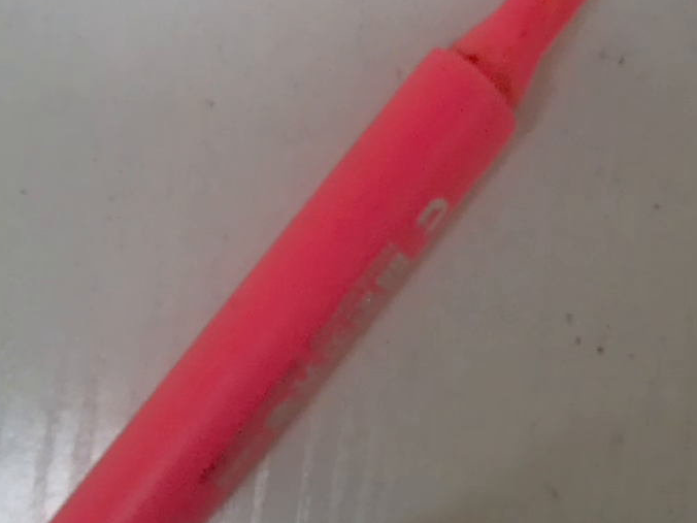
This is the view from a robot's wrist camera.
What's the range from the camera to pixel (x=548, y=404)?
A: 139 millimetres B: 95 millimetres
B

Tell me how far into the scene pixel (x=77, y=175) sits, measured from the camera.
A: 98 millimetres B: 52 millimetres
A

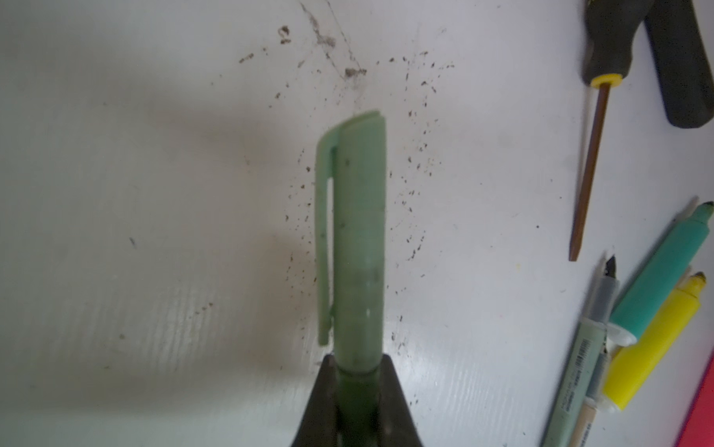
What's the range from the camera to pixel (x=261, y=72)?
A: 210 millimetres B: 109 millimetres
B

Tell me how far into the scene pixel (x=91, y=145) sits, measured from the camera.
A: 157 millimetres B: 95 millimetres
B

